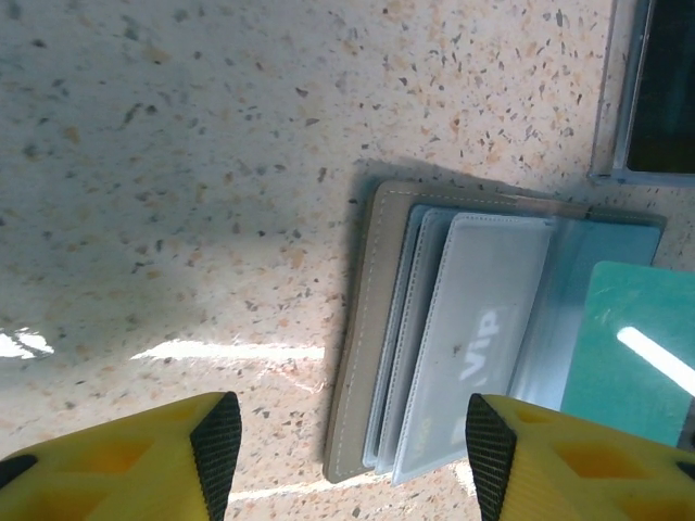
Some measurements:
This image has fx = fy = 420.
Pixel (103, 78) or pixel (667, 287), farther from camera? Tell me briefly.

Probably pixel (667, 287).

What distance is pixel (200, 35) from the camera at? Tell me briefly.

Around 9.4cm.

For pixel (186, 241) and pixel (614, 379), whose distance to the camera is larger? Tell me briefly.

Pixel (614, 379) is farther.

